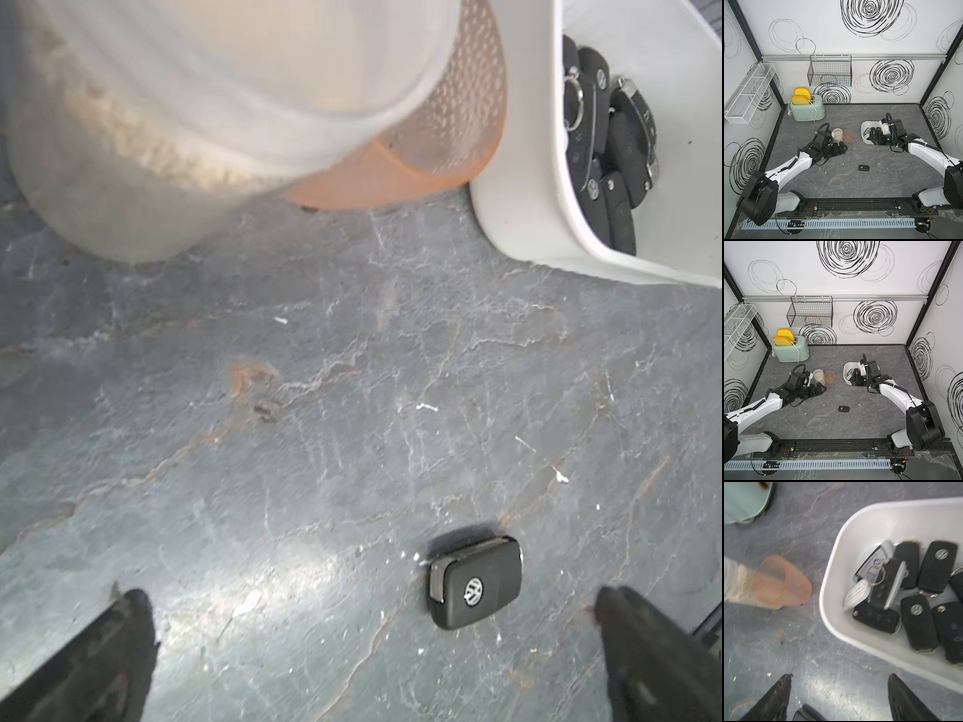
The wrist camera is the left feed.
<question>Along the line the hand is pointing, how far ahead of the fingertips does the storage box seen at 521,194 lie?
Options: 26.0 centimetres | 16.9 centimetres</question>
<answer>16.9 centimetres</answer>
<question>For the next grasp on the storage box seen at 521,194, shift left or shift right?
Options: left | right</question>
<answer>right</answer>
